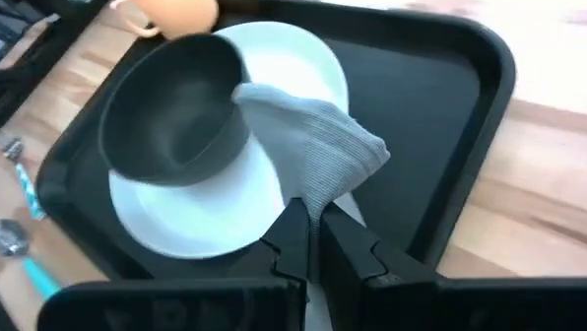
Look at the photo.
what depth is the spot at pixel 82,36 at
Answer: 547mm
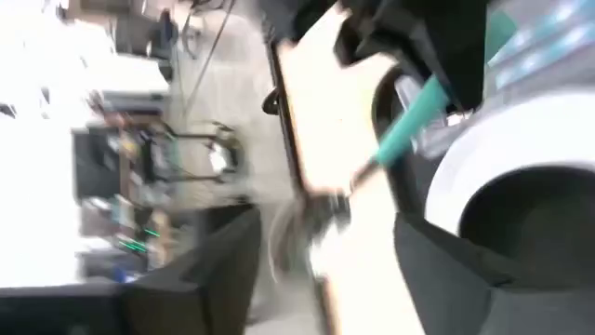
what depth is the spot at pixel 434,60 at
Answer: 158mm
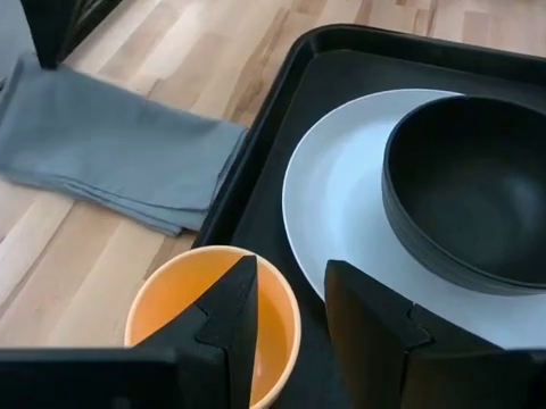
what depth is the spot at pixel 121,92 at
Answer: 385mm
